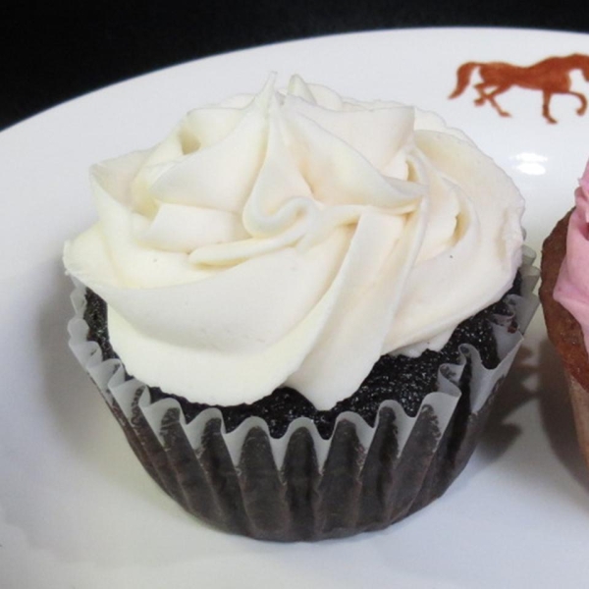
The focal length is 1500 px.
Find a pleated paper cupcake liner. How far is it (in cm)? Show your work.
Location: (308, 458)
Edge pixels: (139, 458), (481, 431)
Apparent span = sqrt((481 - 139)^2 + (458 - 431)^2) = 343 px
Physical span ≈ 5.7 cm
Distance from the camera = focal length * physical span / apparent span = 1500 * 5.7 / 343 = 24.9 cm
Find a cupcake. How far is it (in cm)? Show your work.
Location: (303, 308)
Edge pixels: (119, 422), (508, 179)
Apparent span = sqrt((508 - 119)^2 + (422 - 179)^2) = 459 px
Physical span ≈ 7.3 cm
Distance from the camera = focal length * physical span / apparent span = 1500 * 7.3 / 459 = 23.9 cm
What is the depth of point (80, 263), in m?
0.24
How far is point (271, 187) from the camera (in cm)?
23.5
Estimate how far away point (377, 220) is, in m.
0.23
